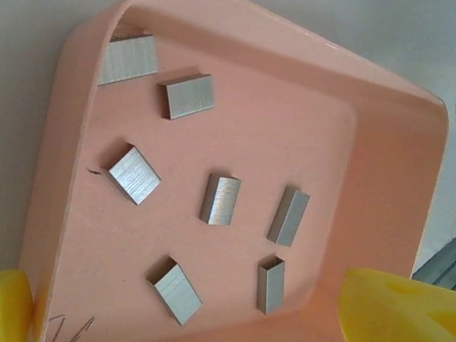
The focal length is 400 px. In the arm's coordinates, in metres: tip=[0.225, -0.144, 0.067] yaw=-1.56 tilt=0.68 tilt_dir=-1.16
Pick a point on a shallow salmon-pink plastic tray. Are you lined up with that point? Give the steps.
Shallow salmon-pink plastic tray: at (308, 117)
Spot straight below the gripper: (92, 220)
Error right in the image ~ 0.113 m
Error up in the image ~ 0.024 m
Image right, in the arm's axes = (cos(yaw), sin(yaw)) = (cos(-1.56), sin(-1.56)) = (0.011, -1.000)
Image up, in the arm's axes = (-sin(yaw), cos(yaw)) = (1.000, 0.011)
Move = error right * image right + error up * image up = 0.113 * (0.011, -1.000) + 0.024 * (1.000, 0.011) = (0.025, -0.113) m
Target = tip + move = (0.225, -0.144) + (0.025, -0.113) = (0.250, -0.257) m
Distance to move = sqrt(0.025**2 + (-0.113)**2) = 0.116 m
Lined up (within 0.02 m)? 0.116 >= 0.02, so no
